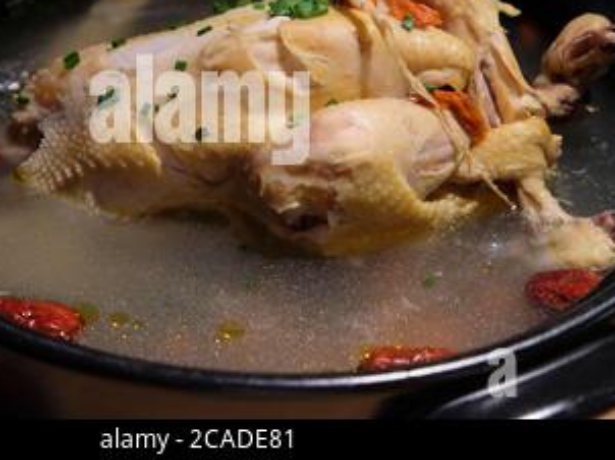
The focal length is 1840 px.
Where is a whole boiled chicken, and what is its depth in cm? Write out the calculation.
Location: (347, 123)
Opposite edges: (17, 123), (579, 98)
Span in the image = sqrt((579 - 17)^2 + (123 - 98)^2) = 563 px
Physical span ≈ 18.0 cm
Depth = focal length * physical span / span in the image = 1840 * 18.0 / 563 = 58.8 cm
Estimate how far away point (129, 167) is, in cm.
58.8
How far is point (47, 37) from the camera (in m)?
0.687
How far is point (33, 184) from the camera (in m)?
0.613
